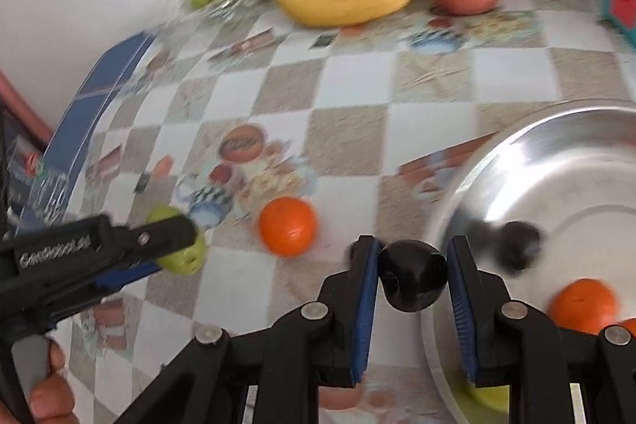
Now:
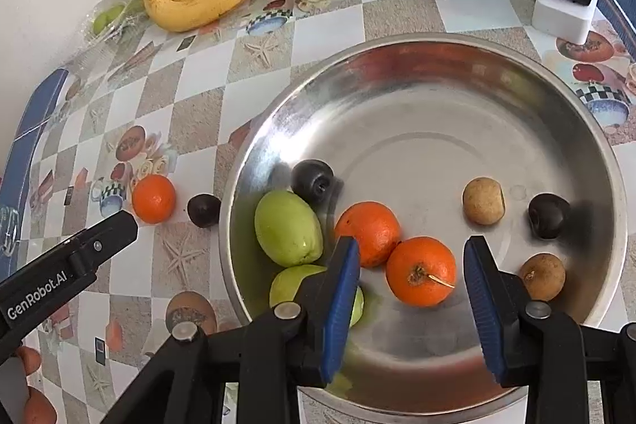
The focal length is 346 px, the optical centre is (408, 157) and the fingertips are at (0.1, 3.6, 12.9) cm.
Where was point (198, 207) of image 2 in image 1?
[365, 252]
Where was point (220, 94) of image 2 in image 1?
[381, 114]
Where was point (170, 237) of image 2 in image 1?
[303, 276]
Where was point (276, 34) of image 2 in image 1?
[451, 59]
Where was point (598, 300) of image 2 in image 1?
out of view
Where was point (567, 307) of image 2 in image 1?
out of view
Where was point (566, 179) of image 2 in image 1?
out of view
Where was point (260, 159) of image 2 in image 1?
[464, 208]
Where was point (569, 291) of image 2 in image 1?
out of view
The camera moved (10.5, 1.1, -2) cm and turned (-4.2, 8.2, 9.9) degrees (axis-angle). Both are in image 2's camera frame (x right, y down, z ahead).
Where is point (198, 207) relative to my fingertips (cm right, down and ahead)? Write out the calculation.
Match in image 1: (365, 252)
Lens distortion: too large to triangulate
Depth by eye ≈ 20.6 cm
Right of the camera ≈ -14.5 cm
Down from the camera ≈ 3.4 cm
From the fingertips = (right, down, depth) − fingertips = (-14.5, 3.4, 20.6) − (0.1, 3.6, 12.9) = (-14.6, -0.2, 7.7) cm
Between the fingers? no
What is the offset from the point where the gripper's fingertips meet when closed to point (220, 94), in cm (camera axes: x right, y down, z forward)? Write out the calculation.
Match in image 1: (381, 114)
Lens distortion: too large to triangulate
Depth by eye ≈ 27.5 cm
Right of the camera ≈ -17.0 cm
Down from the camera ≈ -5.7 cm
From the fingertips = (right, down, depth) − fingertips = (-17.0, -5.7, 27.5) − (0.1, 3.6, 12.9) = (-17.1, -9.3, 14.6) cm
Between the fingers? no
